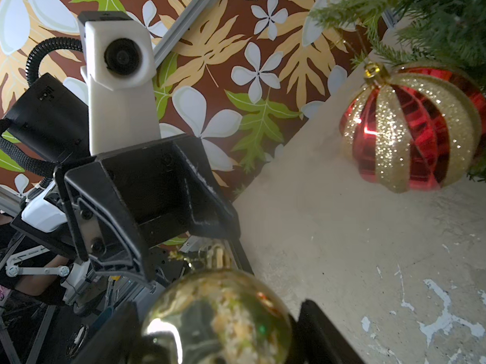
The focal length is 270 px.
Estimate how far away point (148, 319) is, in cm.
8.3
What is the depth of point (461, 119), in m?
0.13
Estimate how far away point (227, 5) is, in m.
0.64
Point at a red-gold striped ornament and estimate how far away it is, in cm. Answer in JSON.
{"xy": [413, 130], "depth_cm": 13.8}
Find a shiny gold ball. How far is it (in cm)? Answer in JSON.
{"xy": [216, 335], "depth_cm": 7.0}
